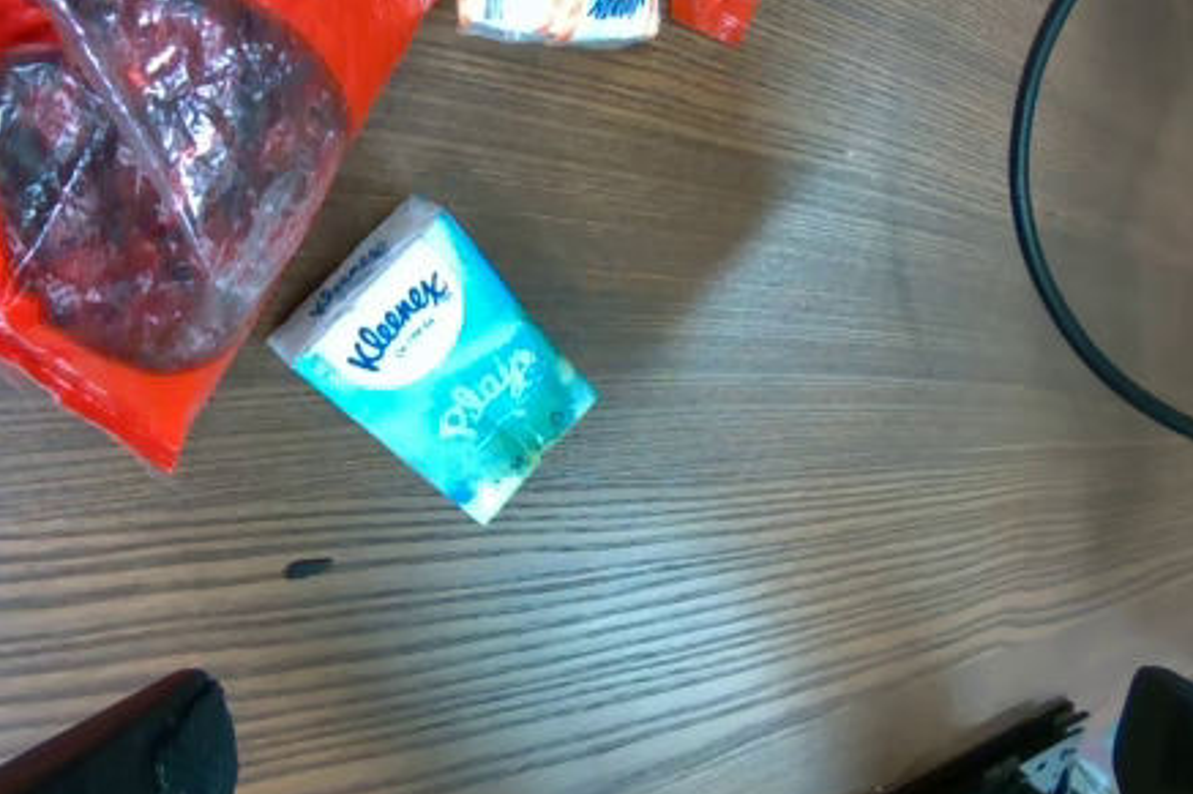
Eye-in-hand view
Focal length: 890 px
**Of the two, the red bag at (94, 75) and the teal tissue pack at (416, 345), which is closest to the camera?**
the red bag

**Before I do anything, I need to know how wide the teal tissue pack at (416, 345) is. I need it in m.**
0.048 m

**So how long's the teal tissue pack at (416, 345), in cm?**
7.2 cm

